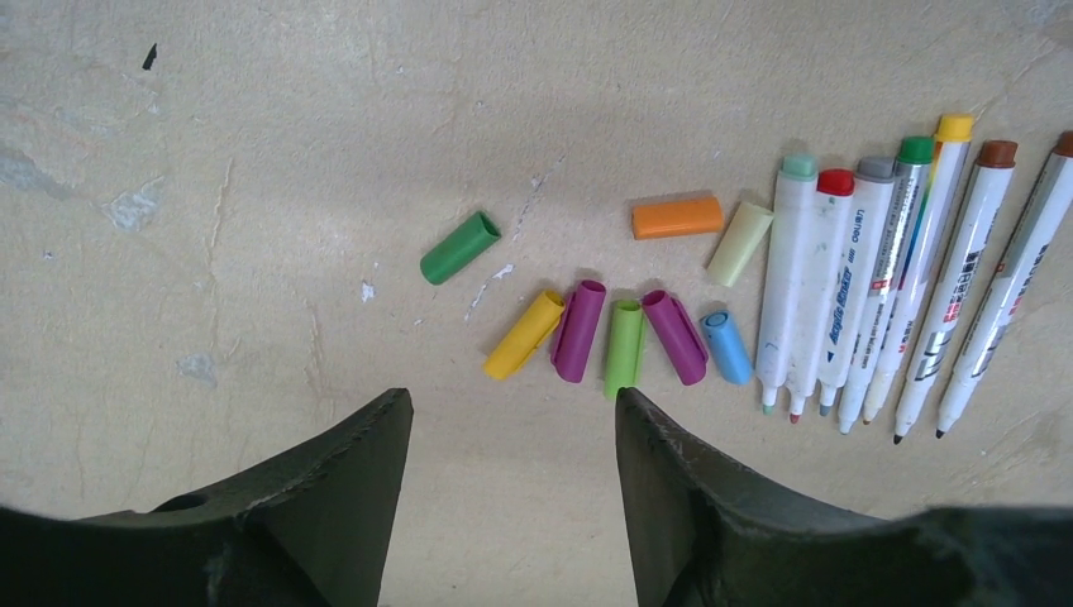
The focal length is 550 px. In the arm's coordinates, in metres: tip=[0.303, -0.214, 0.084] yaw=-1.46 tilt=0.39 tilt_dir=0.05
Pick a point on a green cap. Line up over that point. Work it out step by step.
Green cap: at (475, 234)
Going straight down, the gripper lands at: (519, 289)
Offset right in the picture ≈ -0.015 m
Offset up in the picture ≈ 0.025 m
Picture right, in the arm's axes = (cos(yaw), sin(yaw)) = (cos(-1.46), sin(-1.46)) = (0.111, -0.994)
Picture up, in the arm's axes = (-sin(yaw), cos(yaw)) = (0.994, 0.111)
Move = offset right × picture right + offset up × picture up = -0.015 × (0.111, -0.994) + 0.025 × (0.994, 0.111) = (0.023, 0.018) m
New position = tip + move = (0.303, -0.214) + (0.023, 0.018) = (0.326, -0.196) m
Length of the move = √(0.023² + 0.018²) = 0.029 m
Already lined up (within 0.02 m)? 0.029 ≥ 0.02, so no
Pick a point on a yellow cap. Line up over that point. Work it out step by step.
Yellow cap: at (534, 328)
Going straight down, the gripper lands at: (519, 289)
Offset right in the picture ≈ 0.006 m
Offset up in the picture ≈ -0.013 m
Picture right, in the arm's axes = (cos(yaw), sin(yaw)) = (cos(-1.46), sin(-1.46)) = (0.111, -0.994)
Picture up, in the arm's axes = (-sin(yaw), cos(yaw)) = (0.994, 0.111)
Move = offset right × picture right + offset up × picture up = 0.006 × (0.111, -0.994) + (-0.013) × (0.994, 0.111) = (-0.012, -0.007) m
New position = tip + move = (0.303, -0.214) + (-0.012, -0.007) = (0.291, -0.221) m
Length of the move = √((-0.012)² + (-0.007)²) = 0.014 m
Already lined up (within 0.02 m)? 0.014 < 0.02, so yes
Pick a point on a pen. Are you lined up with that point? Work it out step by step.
Pen: at (992, 171)
Going straight down, the gripper lands at: (519, 289)
Offset right in the picture ≈ 0.161 m
Offset up in the picture ≈ 0.049 m
Picture right, in the arm's axes = (cos(yaw), sin(yaw)) = (cos(-1.46), sin(-1.46)) = (0.111, -0.994)
Picture up, in the arm's axes = (-sin(yaw), cos(yaw)) = (0.994, 0.111)
Move = offset right × picture right + offset up × picture up = 0.161 × (0.111, -0.994) + 0.049 × (0.994, 0.111) = (0.067, -0.155) m
New position = tip + move = (0.303, -0.214) + (0.067, -0.155) = (0.370, -0.369) m
Length of the move = √(0.067² + (-0.155)²) = 0.169 m
Lined up (within 0.02 m)? 0.169 ≥ 0.02, so no
